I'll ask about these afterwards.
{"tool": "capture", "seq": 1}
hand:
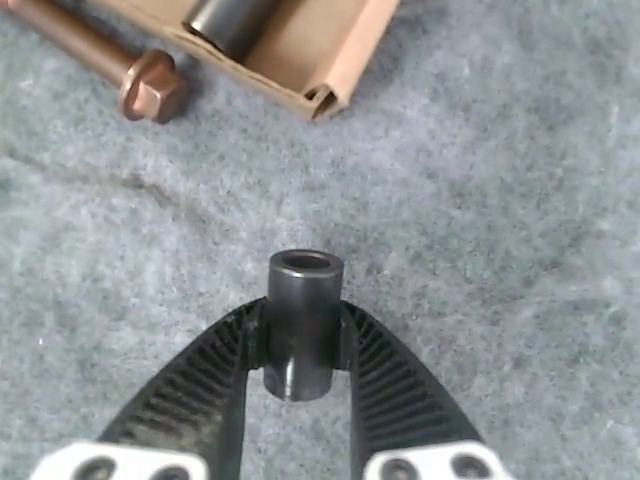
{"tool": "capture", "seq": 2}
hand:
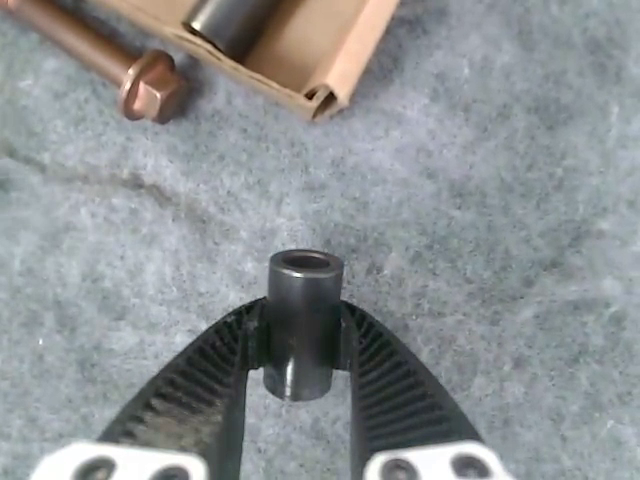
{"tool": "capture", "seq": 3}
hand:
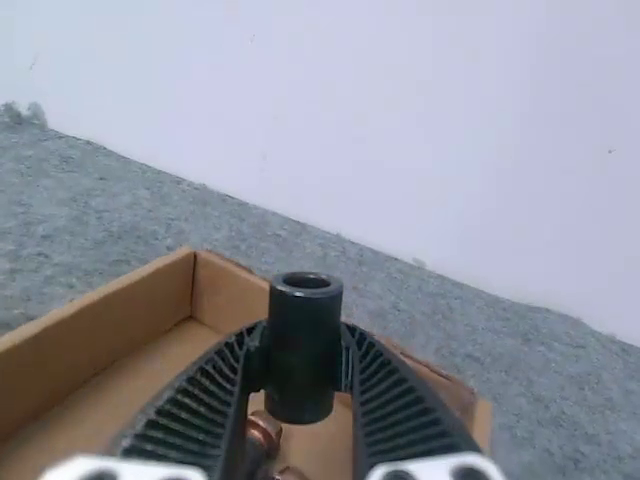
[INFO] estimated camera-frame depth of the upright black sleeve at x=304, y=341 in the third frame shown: 11.1 cm.
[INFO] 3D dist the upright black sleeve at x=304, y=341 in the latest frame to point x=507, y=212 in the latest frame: 28.2 cm.
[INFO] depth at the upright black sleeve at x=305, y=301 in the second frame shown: 11.1 cm.
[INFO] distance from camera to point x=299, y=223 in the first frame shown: 13.7 cm.
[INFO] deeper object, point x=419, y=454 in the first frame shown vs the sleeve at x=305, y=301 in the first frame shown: The sleeve at x=305, y=301 in the first frame shown.
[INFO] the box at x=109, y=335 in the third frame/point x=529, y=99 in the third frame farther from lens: Point x=529, y=99 in the third frame.
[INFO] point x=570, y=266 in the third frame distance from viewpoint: 35.5 cm.
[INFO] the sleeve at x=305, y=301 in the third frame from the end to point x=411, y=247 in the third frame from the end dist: 4.4 cm.
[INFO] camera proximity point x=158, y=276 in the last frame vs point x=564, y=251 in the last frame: Point x=158, y=276 in the last frame.
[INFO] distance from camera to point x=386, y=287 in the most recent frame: 33.3 cm.
